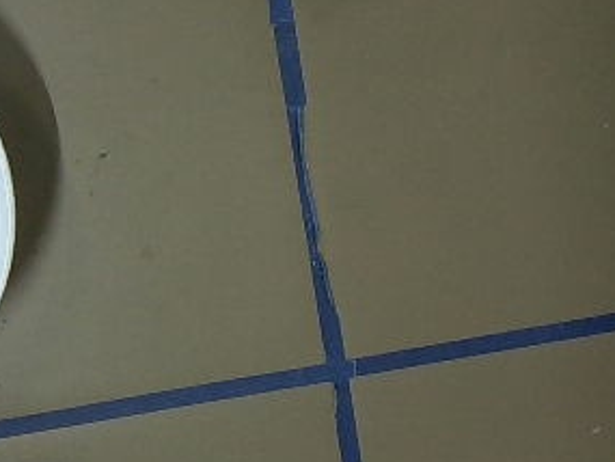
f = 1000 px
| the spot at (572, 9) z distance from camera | 45.8 cm. |
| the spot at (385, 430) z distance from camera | 52.7 cm. |
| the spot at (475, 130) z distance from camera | 47.5 cm. |
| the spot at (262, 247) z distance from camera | 48.9 cm. |
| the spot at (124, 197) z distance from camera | 47.7 cm. |
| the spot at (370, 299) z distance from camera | 50.1 cm. |
